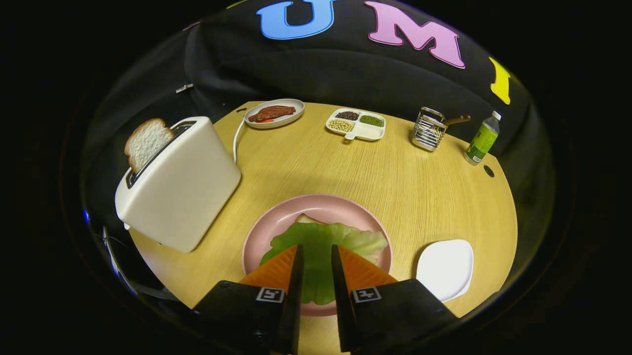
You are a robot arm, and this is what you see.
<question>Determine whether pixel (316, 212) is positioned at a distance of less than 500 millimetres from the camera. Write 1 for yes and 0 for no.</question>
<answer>1</answer>
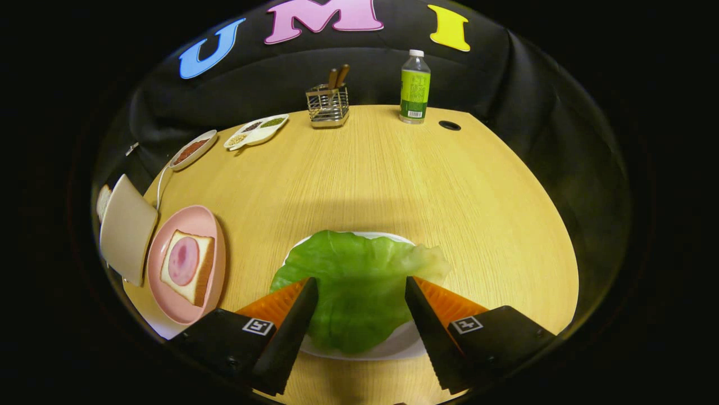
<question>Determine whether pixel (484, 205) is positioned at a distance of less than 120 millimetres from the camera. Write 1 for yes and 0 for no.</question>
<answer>0</answer>
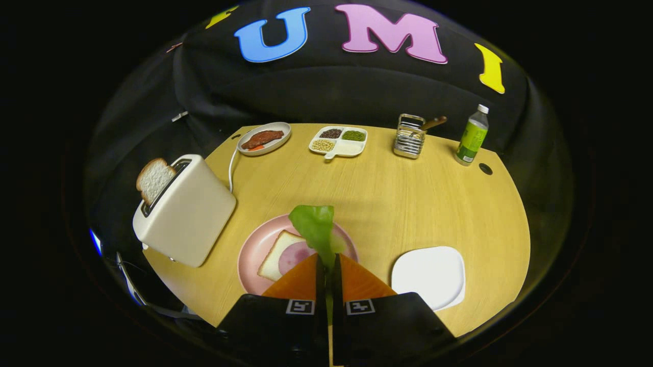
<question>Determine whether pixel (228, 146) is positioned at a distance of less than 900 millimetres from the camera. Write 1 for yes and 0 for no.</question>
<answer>1</answer>
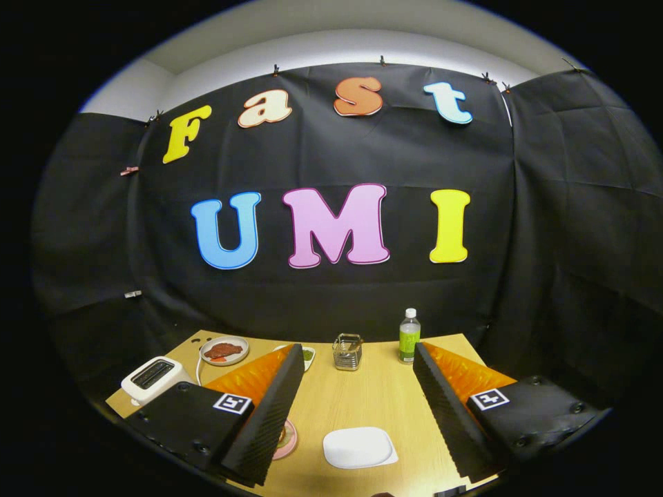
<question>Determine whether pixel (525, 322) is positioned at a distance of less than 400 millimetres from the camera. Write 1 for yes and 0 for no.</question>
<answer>0</answer>
